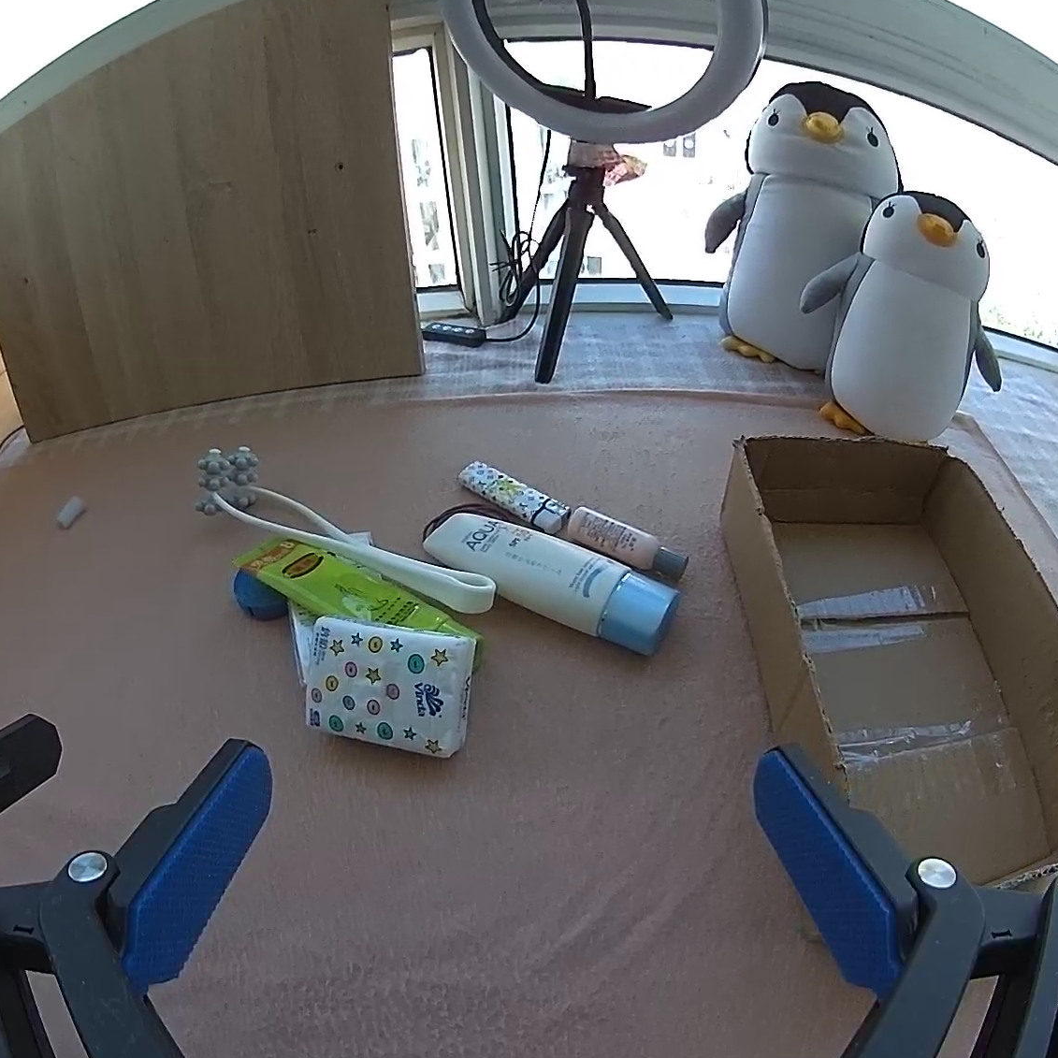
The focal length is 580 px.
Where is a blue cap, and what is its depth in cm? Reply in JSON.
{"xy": [639, 611], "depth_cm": 28.0}
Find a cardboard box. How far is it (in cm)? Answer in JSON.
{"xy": [920, 658], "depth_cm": 26.7}
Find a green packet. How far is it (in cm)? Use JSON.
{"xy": [322, 582], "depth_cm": 31.1}
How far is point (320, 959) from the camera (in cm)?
20.1
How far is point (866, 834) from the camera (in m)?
0.070
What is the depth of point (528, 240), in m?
0.494
